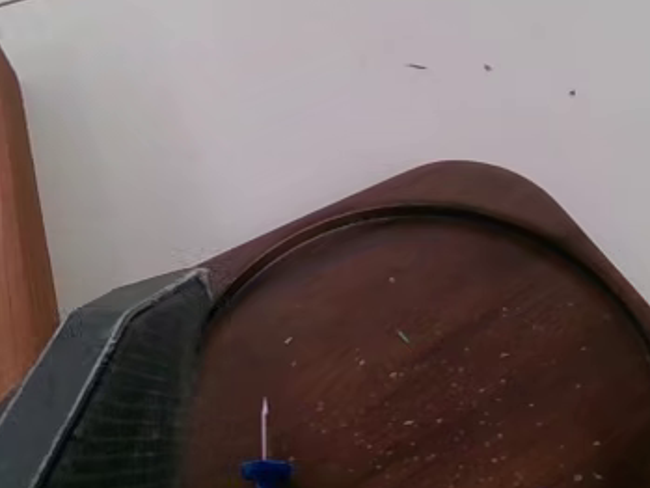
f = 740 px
What's the z-distance of pixel <390, 159> from the camera?
Answer:
17.8 cm
What's the z-distance of the dark wooden tray near <462, 183> from the camera?
Answer:
15.7 cm
What's the z-distance of pixel <112, 438> from the camera?
Answer:
6.9 cm
What's the z-distance of pixel <487, 453> from the camera?
Answer:
12.3 cm
